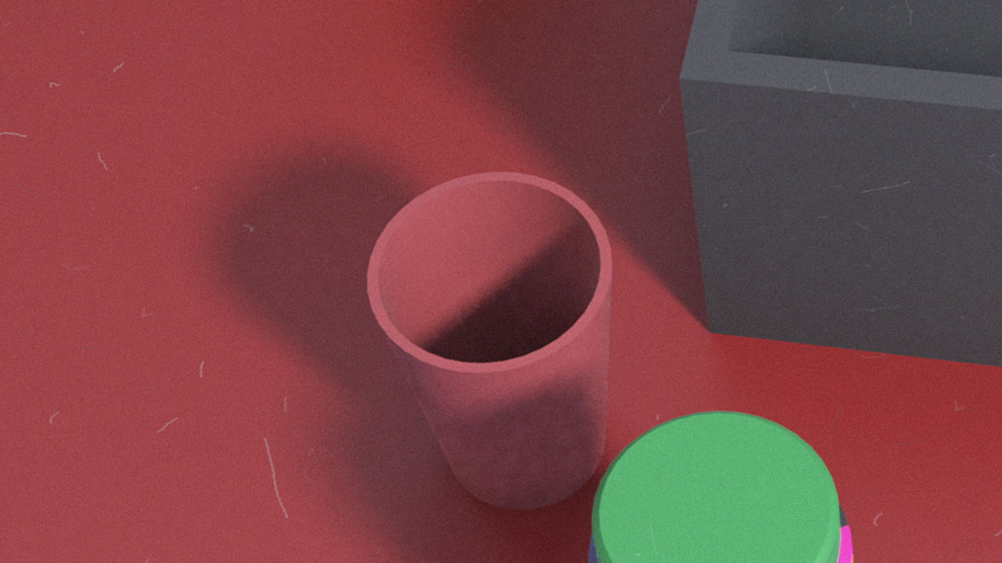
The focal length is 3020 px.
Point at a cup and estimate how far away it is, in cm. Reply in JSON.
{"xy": [497, 304], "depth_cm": 86.7}
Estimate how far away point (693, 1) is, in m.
0.972
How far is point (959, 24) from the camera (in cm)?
94.9
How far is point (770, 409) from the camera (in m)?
0.878
